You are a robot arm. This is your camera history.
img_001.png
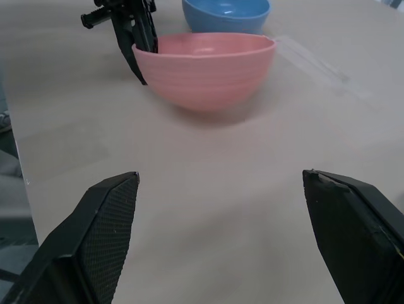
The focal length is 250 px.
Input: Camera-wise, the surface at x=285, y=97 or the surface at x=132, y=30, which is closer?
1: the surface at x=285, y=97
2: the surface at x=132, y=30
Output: 2
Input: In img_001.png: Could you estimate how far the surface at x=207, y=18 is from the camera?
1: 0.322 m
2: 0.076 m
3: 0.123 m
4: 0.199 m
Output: 1
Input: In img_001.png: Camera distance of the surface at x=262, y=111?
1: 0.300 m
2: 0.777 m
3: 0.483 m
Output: 1
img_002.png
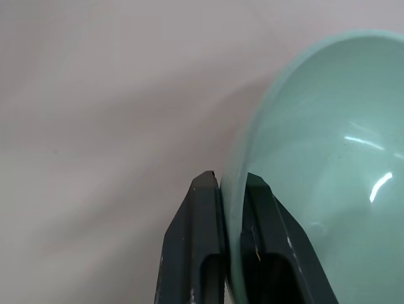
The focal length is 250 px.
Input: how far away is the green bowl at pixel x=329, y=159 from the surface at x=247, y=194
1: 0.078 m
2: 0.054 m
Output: 1
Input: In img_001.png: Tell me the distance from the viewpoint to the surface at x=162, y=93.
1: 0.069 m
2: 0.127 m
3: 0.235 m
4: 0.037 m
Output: 3
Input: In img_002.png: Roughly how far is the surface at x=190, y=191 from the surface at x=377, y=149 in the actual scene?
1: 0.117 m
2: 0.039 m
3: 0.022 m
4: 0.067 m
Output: 1
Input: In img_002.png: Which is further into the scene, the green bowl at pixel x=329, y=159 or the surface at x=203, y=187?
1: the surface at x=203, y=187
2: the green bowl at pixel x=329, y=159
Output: 2
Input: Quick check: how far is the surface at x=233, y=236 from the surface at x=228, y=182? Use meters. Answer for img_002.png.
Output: 0.015 m
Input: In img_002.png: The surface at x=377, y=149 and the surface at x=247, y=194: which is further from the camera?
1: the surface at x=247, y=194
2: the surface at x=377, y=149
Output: 2
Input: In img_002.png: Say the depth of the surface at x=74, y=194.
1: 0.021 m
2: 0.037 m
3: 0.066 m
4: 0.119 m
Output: 4
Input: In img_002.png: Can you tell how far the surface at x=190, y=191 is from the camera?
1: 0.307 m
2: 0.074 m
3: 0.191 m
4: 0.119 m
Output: 2
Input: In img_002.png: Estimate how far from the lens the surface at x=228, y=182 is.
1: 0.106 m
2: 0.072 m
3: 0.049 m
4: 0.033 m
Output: 2
